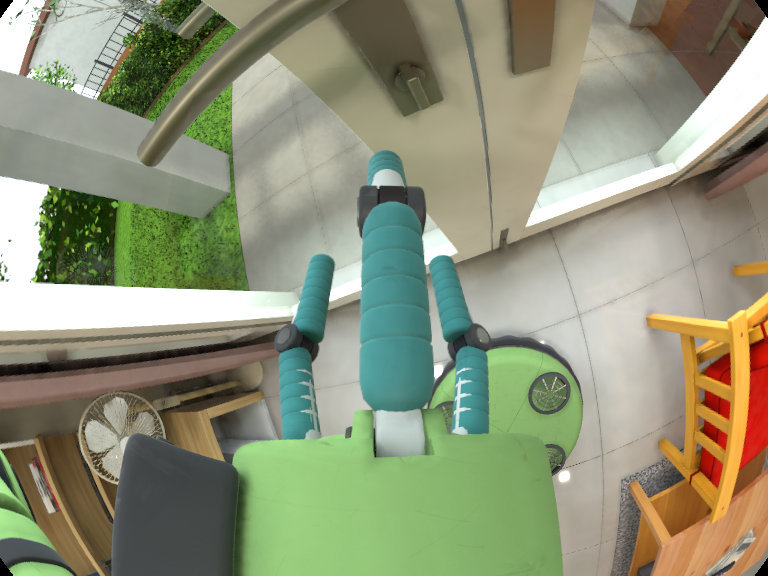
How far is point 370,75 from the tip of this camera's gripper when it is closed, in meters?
0.132

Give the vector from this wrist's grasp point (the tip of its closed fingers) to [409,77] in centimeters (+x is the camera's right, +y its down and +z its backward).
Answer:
(1.6, -11.0, -1.0)

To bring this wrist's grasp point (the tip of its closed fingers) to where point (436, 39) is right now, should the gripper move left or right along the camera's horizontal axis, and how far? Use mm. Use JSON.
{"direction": "right", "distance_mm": 35}

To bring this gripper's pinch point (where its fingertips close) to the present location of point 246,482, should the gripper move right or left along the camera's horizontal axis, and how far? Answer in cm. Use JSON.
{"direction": "left", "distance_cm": 2.4}

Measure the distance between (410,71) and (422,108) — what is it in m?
0.032

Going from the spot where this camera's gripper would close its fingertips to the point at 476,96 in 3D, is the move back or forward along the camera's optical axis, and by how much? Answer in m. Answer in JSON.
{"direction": "forward", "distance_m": 0.072}

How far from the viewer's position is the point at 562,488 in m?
0.839

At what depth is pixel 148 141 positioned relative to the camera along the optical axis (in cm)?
8.6

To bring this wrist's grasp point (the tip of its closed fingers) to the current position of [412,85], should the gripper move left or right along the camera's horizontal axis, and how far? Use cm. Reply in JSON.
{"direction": "right", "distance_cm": 1.8}

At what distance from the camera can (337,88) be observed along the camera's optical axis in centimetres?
16.2

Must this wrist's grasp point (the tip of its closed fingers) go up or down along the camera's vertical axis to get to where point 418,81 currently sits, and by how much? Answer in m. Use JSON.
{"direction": "up", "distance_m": 0.109}

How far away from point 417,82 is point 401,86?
0.086 feet

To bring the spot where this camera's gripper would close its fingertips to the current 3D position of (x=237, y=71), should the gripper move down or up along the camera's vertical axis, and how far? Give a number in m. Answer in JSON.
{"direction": "up", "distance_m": 0.064}

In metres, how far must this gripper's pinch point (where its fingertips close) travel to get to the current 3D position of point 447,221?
0.436

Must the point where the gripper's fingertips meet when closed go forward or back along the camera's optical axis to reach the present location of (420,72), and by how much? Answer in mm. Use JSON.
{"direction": "forward", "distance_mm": 23}

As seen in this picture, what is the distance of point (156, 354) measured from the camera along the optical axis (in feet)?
3.248

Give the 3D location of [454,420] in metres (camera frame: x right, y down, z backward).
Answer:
(0.025, 0.047, -0.092)

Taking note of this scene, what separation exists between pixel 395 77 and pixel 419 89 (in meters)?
0.022

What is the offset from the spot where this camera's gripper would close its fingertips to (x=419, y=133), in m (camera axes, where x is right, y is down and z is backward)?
(0.034, -0.129, -0.112)

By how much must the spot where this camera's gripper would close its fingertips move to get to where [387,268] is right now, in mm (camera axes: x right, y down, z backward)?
(1, 15, 76)
